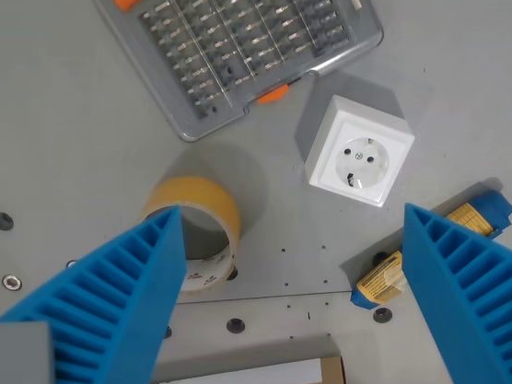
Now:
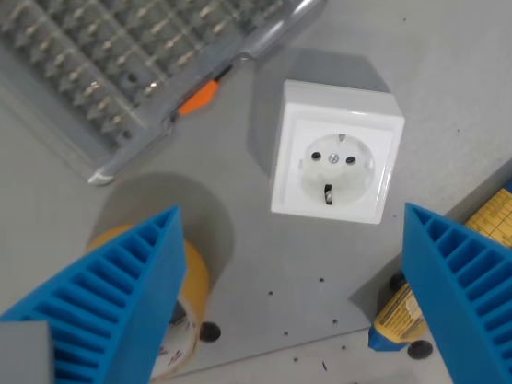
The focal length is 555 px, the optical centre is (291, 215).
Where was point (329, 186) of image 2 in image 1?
[351, 174]
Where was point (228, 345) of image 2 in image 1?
[241, 285]
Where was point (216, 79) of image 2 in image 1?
[288, 84]
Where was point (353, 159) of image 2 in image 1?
[372, 159]
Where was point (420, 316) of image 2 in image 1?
[393, 284]
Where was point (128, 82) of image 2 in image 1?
[226, 73]
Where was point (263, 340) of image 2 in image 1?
[268, 286]
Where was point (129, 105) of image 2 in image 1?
[223, 89]
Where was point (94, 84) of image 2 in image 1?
[202, 69]
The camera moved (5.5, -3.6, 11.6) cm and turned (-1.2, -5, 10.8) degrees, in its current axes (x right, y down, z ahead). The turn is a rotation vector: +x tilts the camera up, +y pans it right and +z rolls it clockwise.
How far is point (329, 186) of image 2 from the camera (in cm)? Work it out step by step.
In image 1: (351, 174)
Lens distortion: small
With the camera's turn undone = (351, 174) rotated by (1.2, 5, -10.8) degrees = (390, 146)
Parallax in x = 390 − 329 = 61 px
Pixels from centre = 390 − 291 = 99 px
Depth = (focal length × move right − pixels from centre × move ahead) / parallax = (555 × 5.5 − 99 × 11.6) / 61 = (3052.5 − 1148.4) / 61 = 1904.1 / 61 = 31.2 cm
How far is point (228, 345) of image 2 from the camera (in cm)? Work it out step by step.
In image 1: (241, 285)
Lens distortion: small
With the camera's turn undone = (241, 285) rotated by (1.2, 5, -10.8) degrees = (302, 277)
Parallax in x = 302 − 228 = 74 px
Pixels from centre = 302 − 291 = 11 px
Depth = (focal length × move right − pixels from centre × move ahead) / parallax = (555 × 5.5 − 11 × 11.6) / 74 = (3052.5 − 127.6) / 74 = 2924.9 / 74 = 39.5 cm
